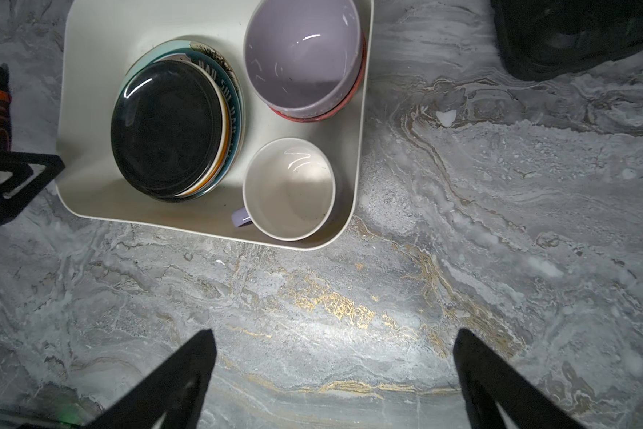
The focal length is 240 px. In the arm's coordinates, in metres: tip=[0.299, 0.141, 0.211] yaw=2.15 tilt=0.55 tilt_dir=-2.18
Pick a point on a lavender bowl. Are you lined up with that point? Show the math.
Lavender bowl: pixel (303, 50)
Spot straight below the gripper: (369, 256)
Error right in the image: about -0.067 m
Error up in the image: about 0.217 m
Image right, in the arm's axes = (cos(yaw), sin(yaw)) = (cos(2.15), sin(2.15)) = (-0.547, 0.837)
Image up, in the arm's axes = (-sin(yaw), cos(yaw)) = (-0.837, -0.547)
Move = error right * image right + error up * image up = -0.067 * (-0.547, 0.837) + 0.217 * (-0.837, -0.547) = (-0.145, -0.175) m
Goal = tip + move = (0.299, 0.141) + (-0.145, -0.175) = (0.154, -0.034) m
Distance to move = sqrt((-0.145)^2 + (-0.175)^2) = 0.227 m
Lined up (within 0.02 m)? 0.227 >= 0.02, so no
